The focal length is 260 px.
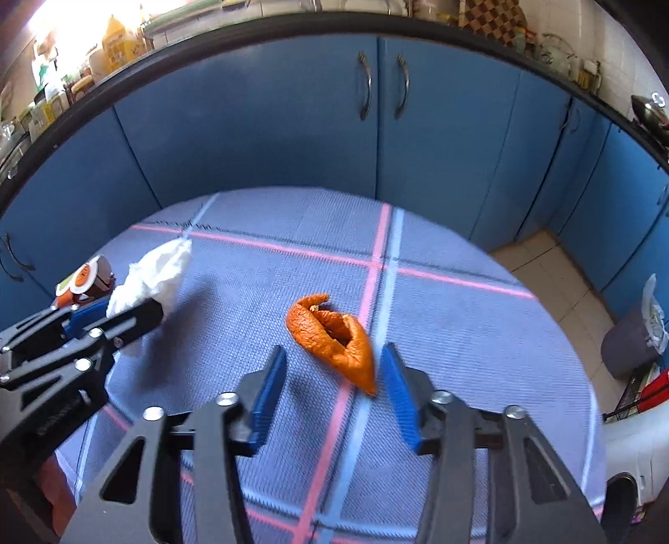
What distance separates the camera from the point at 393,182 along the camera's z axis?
0.47 m

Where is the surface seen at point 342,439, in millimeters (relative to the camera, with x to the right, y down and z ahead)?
(4, 74, 107)

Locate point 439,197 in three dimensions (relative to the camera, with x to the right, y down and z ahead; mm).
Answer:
(248, -204, 546)

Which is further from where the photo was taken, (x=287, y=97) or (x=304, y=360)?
(x=287, y=97)

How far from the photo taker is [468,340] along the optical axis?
0.426ft

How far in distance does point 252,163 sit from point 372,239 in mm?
262

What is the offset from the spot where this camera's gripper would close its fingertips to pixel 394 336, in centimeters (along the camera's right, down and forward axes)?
(3.2, -0.8, 0.7)

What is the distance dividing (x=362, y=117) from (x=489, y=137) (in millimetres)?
338

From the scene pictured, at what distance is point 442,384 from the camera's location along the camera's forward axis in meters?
0.12

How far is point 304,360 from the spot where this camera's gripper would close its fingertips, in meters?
0.02

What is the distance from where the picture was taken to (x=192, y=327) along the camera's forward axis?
0.15m

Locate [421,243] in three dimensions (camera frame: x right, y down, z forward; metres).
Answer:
(0.061, -0.029, 0.172)

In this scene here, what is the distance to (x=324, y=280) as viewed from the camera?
0.16m

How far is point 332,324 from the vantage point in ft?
0.41

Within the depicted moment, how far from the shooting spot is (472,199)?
23.50 inches

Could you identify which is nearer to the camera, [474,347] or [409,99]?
[474,347]

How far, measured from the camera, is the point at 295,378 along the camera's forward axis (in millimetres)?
126

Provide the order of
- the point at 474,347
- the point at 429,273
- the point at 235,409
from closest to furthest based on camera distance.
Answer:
the point at 235,409, the point at 474,347, the point at 429,273

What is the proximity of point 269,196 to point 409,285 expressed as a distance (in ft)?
0.47

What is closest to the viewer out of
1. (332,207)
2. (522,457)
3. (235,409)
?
(522,457)

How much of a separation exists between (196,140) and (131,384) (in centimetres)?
30.5

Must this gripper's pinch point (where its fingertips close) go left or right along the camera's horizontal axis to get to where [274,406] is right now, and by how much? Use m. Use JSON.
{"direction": "left", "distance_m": 0.024}

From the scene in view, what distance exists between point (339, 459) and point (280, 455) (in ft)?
0.09

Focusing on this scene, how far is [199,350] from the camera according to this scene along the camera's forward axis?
13.7cm

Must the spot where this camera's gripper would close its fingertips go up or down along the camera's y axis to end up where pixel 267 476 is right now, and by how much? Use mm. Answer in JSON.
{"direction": "down", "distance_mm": 57}

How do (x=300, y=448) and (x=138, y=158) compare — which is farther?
(x=138, y=158)

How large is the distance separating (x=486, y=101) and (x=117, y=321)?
63.6 cm
